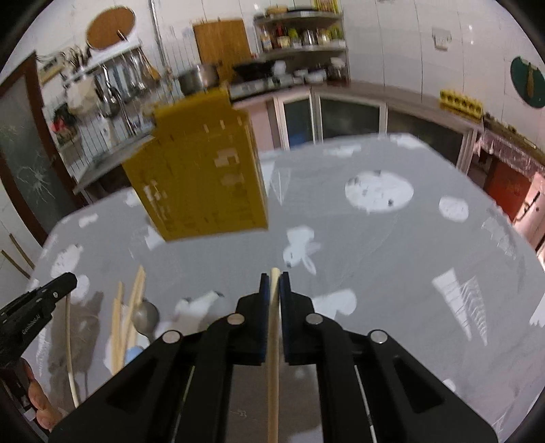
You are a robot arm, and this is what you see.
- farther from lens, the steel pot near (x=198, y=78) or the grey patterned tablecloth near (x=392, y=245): The steel pot
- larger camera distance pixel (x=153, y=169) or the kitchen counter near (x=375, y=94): The kitchen counter near (x=375, y=94)
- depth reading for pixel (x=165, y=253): 0.255 m
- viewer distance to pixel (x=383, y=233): 0.223 m
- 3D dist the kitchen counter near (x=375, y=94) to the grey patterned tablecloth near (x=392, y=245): 1.085 m
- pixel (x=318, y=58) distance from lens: 1.438 m
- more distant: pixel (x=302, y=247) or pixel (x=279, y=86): Pixel (x=279, y=86)
